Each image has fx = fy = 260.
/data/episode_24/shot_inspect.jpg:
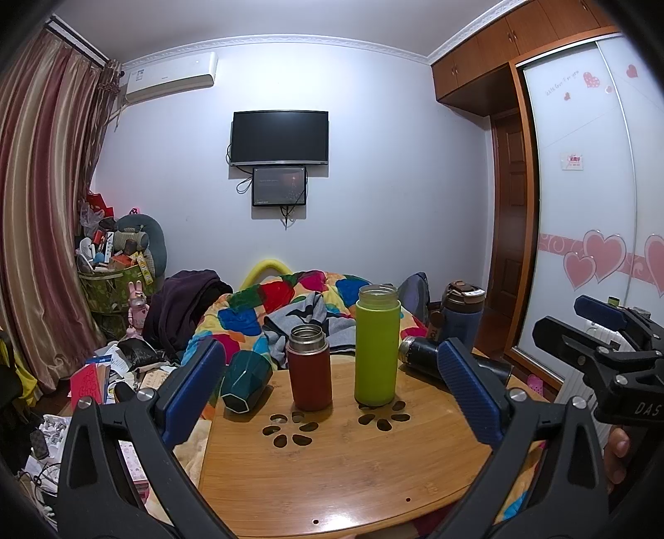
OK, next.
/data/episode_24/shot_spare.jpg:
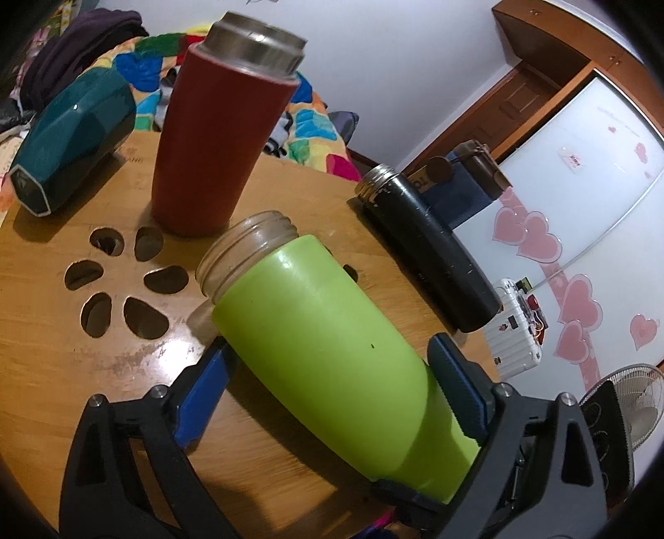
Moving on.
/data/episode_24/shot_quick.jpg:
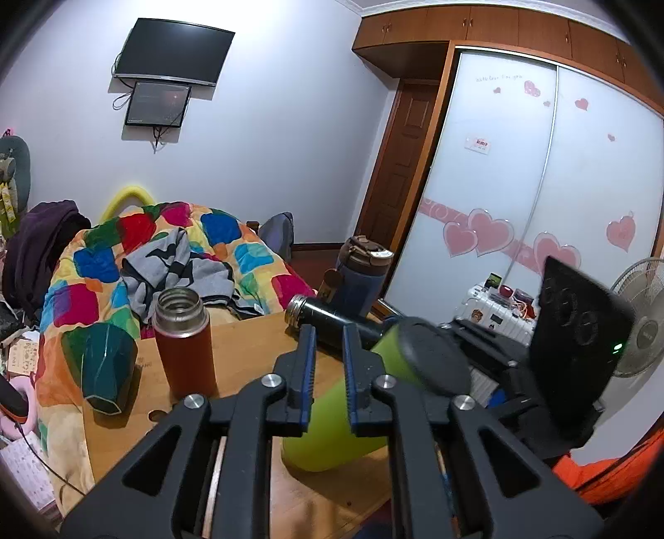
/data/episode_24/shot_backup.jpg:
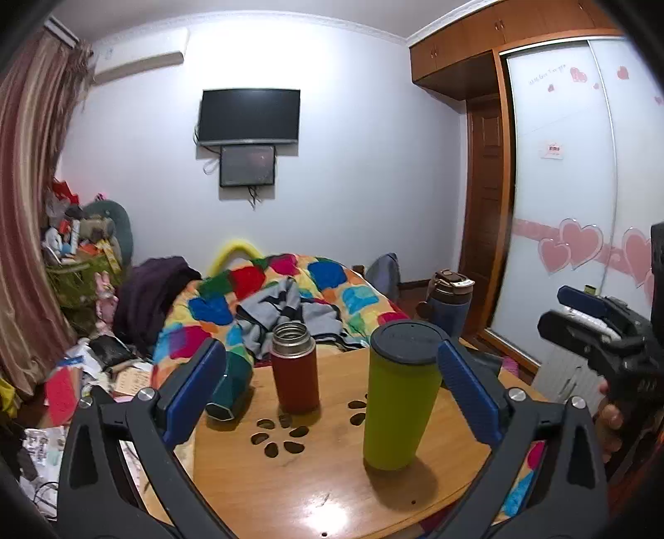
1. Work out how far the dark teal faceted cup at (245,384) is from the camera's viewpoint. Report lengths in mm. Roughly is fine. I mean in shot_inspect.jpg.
331 mm
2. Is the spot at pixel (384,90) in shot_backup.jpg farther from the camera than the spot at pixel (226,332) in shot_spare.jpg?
Yep
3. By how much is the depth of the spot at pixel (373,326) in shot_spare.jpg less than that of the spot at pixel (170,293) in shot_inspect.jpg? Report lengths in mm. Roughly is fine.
734 mm
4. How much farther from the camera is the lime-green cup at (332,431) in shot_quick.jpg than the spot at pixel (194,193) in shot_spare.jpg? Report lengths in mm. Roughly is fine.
26 mm
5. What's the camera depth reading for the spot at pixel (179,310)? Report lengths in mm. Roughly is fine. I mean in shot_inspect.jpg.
829 mm
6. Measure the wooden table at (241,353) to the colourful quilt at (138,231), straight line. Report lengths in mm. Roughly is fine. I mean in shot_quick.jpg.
631 mm
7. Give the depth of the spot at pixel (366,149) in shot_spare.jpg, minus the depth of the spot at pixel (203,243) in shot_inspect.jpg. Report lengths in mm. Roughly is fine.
407 mm
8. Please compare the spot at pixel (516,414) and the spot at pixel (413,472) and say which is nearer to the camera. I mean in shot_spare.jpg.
The spot at pixel (516,414)
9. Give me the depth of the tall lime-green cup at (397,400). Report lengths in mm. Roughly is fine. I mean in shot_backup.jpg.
175 mm
